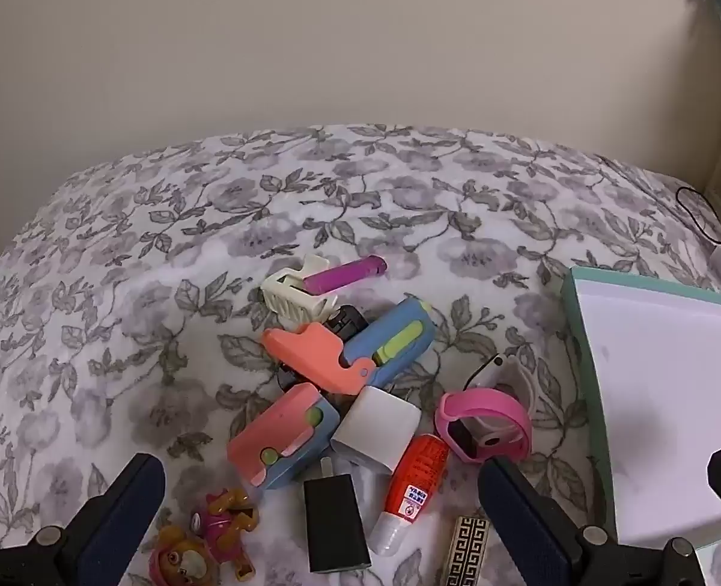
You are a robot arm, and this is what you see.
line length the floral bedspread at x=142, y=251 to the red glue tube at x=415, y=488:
38.2cm
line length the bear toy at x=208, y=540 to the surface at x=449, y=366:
19.8cm
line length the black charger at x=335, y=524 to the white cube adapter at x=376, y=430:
6.2cm
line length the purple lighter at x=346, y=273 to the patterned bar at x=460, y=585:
23.1cm
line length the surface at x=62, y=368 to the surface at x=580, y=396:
46.3cm
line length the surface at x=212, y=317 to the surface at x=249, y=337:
4.5cm
